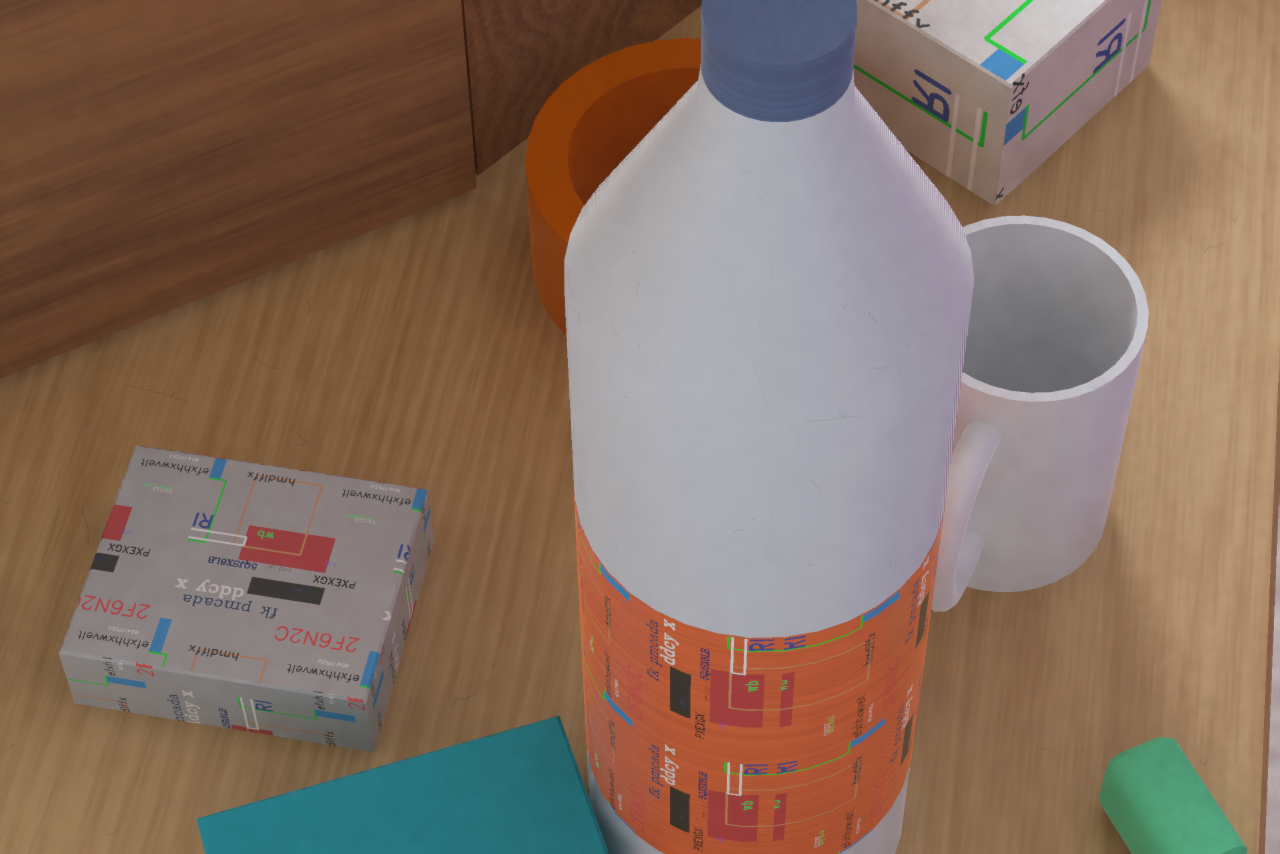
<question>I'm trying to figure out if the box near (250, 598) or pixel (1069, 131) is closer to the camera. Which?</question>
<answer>box near (250, 598)</answer>
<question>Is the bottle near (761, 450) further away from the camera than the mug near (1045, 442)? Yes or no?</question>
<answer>no</answer>
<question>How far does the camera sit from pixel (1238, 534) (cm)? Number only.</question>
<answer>84.7</answer>
